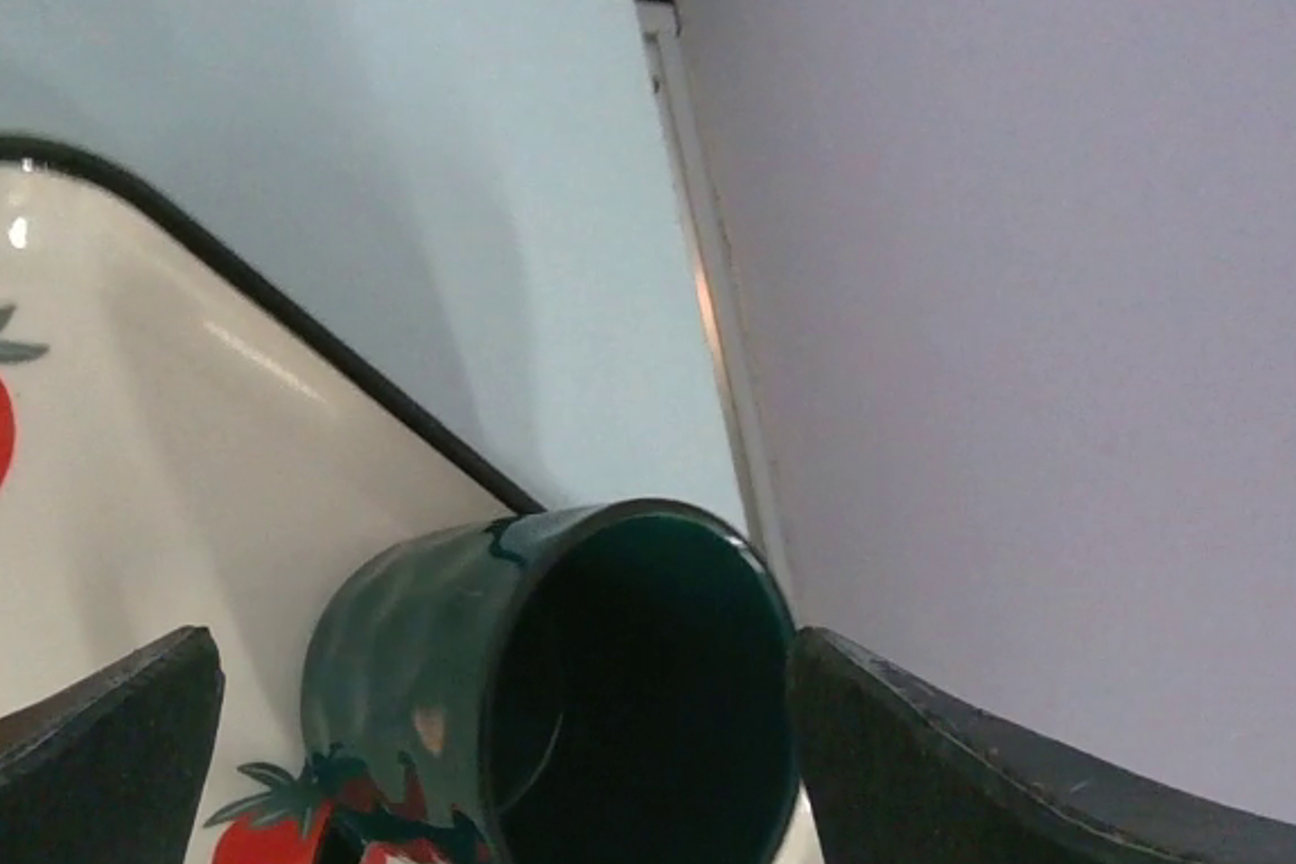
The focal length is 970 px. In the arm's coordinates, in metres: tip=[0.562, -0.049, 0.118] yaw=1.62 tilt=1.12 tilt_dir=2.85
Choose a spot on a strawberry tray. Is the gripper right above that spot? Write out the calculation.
Strawberry tray: at (7, 447)
Going straight down, the gripper lands at: (261, 653)
Error right in the image ~ -0.058 m
Error up in the image ~ 0.042 m
Image right, in the arm's axes = (cos(yaw), sin(yaw)) = (cos(1.62), sin(1.62)) = (-0.049, 0.999)
Image up, in the arm's axes = (-sin(yaw), cos(yaw)) = (-0.999, -0.049)
Move = error right * image right + error up * image up = -0.058 * (-0.049, 0.999) + 0.042 * (-0.999, -0.049) = (-0.039, -0.060) m
Target = tip + move = (0.562, -0.049) + (-0.039, -0.060) = (0.523, -0.109) m
Distance to move = sqrt((-0.039)**2 + (-0.060)**2) = 0.072 m
Lined up (within 0.02 m)? 0.072 >= 0.02, so no
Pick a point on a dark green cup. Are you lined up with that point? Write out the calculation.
Dark green cup: at (547, 723)
Going straight down, the gripper lands at: (261, 653)
Error right in the image ~ 0.079 m
Error up in the image ~ -0.019 m
Image right, in the arm's axes = (cos(yaw), sin(yaw)) = (cos(1.62), sin(1.62)) = (-0.049, 0.999)
Image up, in the arm's axes = (-sin(yaw), cos(yaw)) = (-0.999, -0.049)
Move = error right * image right + error up * image up = 0.079 * (-0.049, 0.999) + (-0.019) * (-0.999, -0.049) = (0.015, 0.080) m
Target = tip + move = (0.562, -0.049) + (0.015, 0.080) = (0.577, 0.031) m
Distance to move = sqrt(0.015**2 + 0.080**2) = 0.081 m
Lined up (within 0.02 m)? 0.081 >= 0.02, so no
